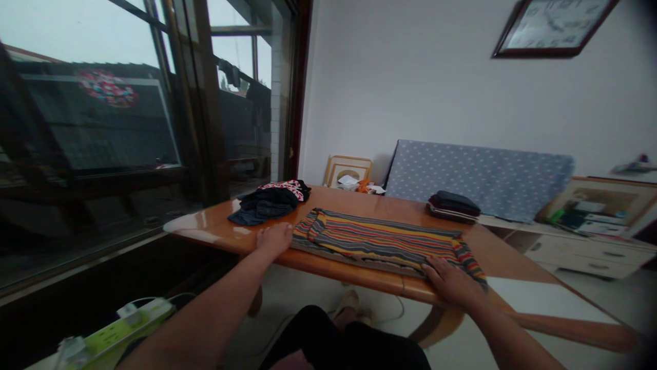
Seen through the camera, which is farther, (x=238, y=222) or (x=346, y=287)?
(x=346, y=287)

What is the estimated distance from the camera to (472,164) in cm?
139.3

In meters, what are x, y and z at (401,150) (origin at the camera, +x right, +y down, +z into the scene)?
(0.619, -0.458, 1.429)

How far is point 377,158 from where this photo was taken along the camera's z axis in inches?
65.26

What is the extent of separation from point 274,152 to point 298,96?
71.2cm

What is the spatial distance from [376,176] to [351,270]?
4.658ft

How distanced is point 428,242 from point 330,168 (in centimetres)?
147.4

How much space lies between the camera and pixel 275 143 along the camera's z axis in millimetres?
1658

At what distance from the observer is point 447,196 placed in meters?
0.813

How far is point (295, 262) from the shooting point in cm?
41.6

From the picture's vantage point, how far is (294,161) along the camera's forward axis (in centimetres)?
172.7

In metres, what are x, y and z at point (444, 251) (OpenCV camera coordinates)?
(0.363, 0.258, 0.518)

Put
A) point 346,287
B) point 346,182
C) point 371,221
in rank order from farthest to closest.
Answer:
point 346,182, point 346,287, point 371,221

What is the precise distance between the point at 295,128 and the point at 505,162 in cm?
182.2

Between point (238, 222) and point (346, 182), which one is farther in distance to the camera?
point (346, 182)

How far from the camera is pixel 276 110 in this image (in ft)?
4.939

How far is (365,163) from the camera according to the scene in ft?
5.776

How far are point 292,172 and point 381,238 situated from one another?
1.436 m

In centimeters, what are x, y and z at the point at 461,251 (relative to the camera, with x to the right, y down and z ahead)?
(42.2, 26.2, 52.6)

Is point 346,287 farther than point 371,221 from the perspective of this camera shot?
Yes

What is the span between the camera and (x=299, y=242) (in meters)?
0.491

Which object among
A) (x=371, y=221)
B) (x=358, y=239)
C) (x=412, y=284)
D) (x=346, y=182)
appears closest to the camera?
(x=412, y=284)

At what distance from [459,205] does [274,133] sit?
65.14 inches
